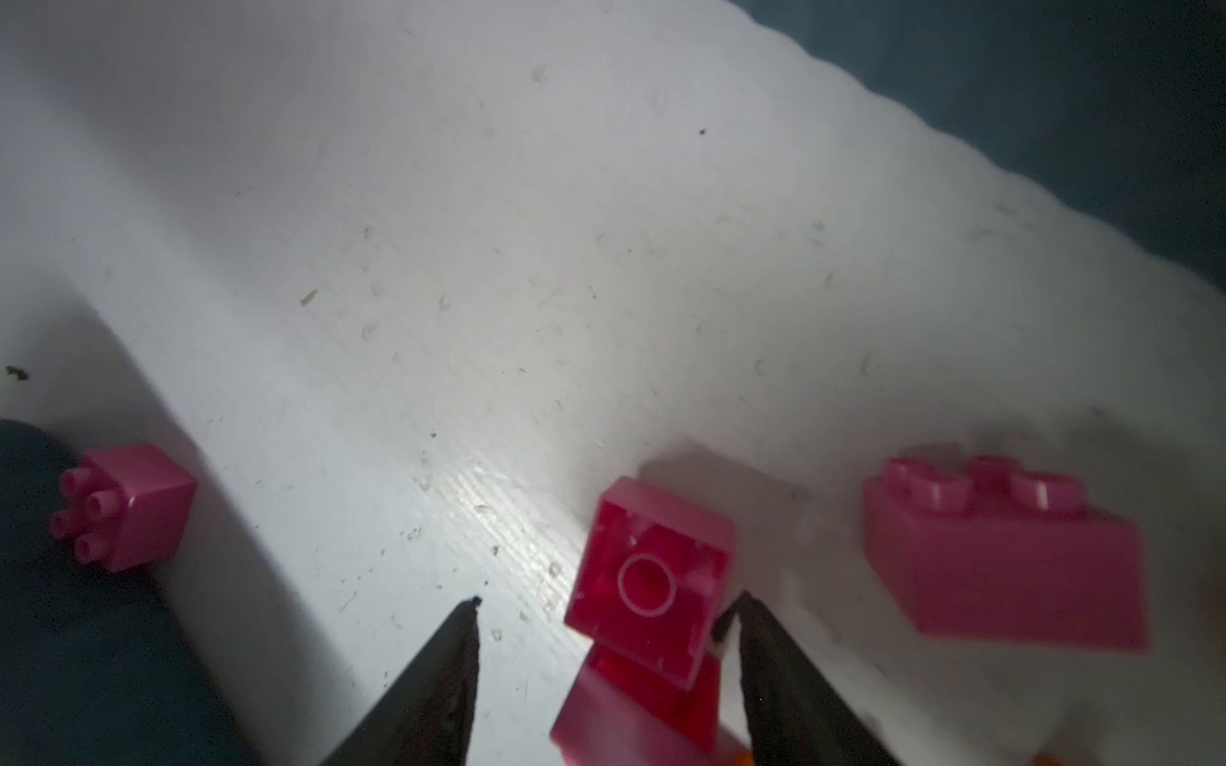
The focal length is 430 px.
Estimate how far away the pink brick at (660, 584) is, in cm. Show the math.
Physical size ≈ 3.2 cm
Opposite edges: (582, 558), (720, 604)
Size in the image = sqrt((720 - 582)^2 + (604 - 558)^2) = 145 px
Depth = focal length * physical size / size in the image = 430 * 3.2 / 145 = 9.5 cm
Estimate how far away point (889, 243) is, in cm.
10.3
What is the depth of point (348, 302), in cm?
14.8
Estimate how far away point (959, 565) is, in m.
0.075
